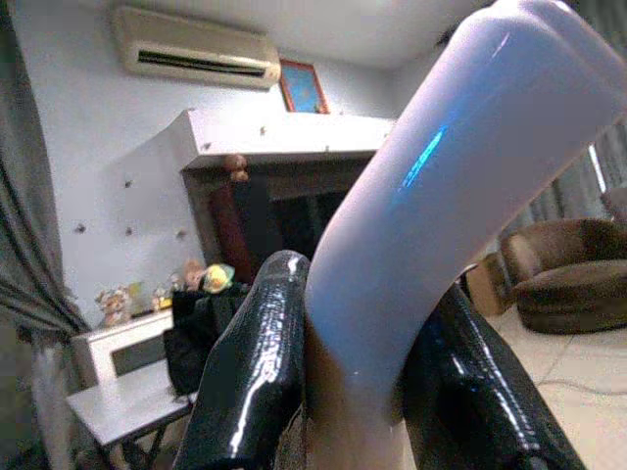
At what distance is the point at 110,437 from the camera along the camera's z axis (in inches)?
35.65

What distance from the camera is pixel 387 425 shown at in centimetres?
7.3

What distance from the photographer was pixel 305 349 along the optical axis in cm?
7.0

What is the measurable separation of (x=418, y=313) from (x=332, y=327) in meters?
0.014

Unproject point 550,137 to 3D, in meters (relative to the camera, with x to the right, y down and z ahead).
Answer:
(0.037, -0.015, 0.062)

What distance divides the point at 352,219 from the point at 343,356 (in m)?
0.023

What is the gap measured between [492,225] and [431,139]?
0.017 metres

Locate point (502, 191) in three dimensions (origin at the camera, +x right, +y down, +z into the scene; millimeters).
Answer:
(30, -7, 62)

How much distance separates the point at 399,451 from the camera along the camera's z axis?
78mm

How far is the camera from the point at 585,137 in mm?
63

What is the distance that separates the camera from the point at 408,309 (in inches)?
2.52

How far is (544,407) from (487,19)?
2.35 inches

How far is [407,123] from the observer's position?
66 millimetres

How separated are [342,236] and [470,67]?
0.034m

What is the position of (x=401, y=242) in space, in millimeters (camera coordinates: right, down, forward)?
(14, 1, 62)

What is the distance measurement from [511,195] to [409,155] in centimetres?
1.8

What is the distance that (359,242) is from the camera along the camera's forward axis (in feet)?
0.211

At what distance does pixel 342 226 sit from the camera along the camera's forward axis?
6.8 centimetres
